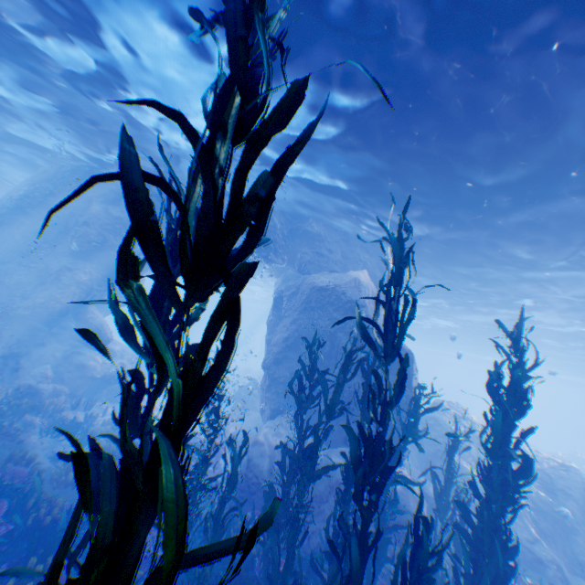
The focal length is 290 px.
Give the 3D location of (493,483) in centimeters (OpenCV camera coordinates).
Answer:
(365, 346, 532)

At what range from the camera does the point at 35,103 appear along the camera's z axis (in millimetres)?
11695

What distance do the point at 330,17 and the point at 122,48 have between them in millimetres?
5916

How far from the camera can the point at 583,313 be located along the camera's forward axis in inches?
707

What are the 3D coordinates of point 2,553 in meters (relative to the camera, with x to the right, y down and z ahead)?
(-6.35, 5.71, 6.40)

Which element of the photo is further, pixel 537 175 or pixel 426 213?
pixel 426 213

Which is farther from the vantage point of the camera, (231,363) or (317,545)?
(231,363)

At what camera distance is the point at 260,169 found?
12.0 metres

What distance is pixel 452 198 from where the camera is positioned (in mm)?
10523

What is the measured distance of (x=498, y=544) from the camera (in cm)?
511

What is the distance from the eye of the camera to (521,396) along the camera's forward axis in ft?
19.5

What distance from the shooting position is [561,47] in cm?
541

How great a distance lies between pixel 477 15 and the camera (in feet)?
17.4

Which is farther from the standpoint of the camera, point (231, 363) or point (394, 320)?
point (231, 363)

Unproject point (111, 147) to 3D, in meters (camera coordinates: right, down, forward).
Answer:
(-8.38, -6.69, 13.51)

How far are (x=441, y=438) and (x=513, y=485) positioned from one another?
10.1 m

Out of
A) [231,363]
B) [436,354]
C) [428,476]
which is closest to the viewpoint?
[428,476]

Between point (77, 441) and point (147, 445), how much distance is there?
171cm

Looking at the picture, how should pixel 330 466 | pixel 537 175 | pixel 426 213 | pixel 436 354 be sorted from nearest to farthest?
1. pixel 330 466
2. pixel 537 175
3. pixel 426 213
4. pixel 436 354

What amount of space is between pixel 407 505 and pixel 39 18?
17.1 meters

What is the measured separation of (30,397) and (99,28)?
14.9 meters

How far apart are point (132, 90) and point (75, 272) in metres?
11.1

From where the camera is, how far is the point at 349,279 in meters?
12.4
